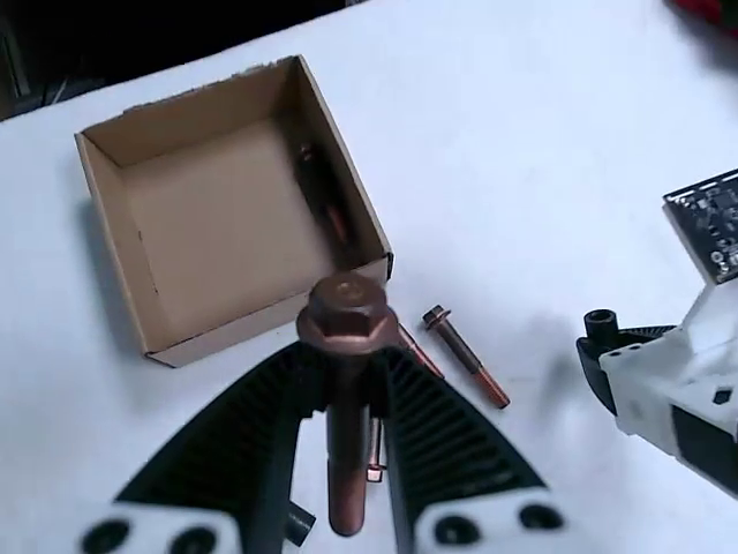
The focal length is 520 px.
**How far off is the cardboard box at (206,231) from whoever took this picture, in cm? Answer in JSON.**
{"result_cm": 36.3}

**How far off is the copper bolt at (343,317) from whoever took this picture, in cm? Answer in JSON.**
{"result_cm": 12.1}

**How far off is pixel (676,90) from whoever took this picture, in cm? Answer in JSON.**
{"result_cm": 40.0}

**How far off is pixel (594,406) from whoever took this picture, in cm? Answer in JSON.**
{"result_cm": 32.8}

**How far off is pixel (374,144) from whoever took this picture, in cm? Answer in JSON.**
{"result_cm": 38.7}

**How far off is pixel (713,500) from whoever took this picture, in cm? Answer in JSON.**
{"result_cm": 30.9}

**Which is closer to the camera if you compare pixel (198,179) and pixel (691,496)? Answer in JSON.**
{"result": "pixel (691,496)"}

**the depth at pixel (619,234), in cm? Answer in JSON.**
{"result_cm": 36.4}

